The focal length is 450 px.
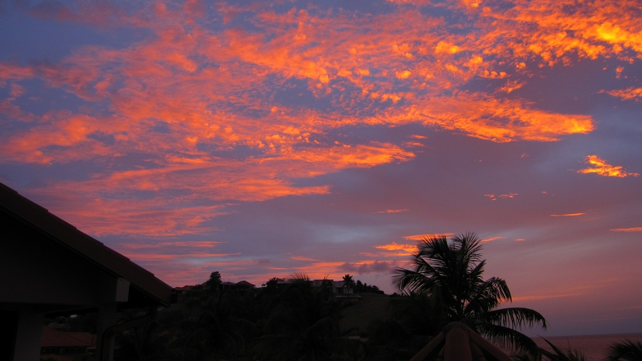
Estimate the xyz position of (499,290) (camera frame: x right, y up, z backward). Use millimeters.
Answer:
(6026, -3711, -15156)

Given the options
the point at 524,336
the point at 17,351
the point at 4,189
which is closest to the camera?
the point at 4,189

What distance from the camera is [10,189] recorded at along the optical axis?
515 centimetres

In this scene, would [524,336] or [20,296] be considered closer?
[20,296]

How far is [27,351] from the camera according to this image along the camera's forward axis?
623 cm

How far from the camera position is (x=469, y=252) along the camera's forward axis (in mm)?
15672

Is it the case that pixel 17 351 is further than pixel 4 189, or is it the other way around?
pixel 17 351

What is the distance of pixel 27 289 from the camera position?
5.49m

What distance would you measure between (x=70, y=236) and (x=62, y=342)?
27955mm

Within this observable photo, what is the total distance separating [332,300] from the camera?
2909cm

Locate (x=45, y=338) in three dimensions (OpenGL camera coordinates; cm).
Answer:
(-1599, -914, -2608)

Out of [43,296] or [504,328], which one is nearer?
[43,296]

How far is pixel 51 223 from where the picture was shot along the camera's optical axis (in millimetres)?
5344

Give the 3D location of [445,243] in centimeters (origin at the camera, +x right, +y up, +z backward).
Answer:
(445, -225, -1602)

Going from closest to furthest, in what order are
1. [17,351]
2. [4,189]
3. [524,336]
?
[4,189]
[17,351]
[524,336]

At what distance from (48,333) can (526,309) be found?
2614 centimetres

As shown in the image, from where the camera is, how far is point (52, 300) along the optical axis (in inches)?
224

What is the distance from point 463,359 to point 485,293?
1197 centimetres

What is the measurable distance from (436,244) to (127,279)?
12193 mm

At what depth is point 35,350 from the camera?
643cm

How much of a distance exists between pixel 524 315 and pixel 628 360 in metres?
2.91

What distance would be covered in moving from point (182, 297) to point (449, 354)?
4160 mm

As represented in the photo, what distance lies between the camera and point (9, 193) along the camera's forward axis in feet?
16.8
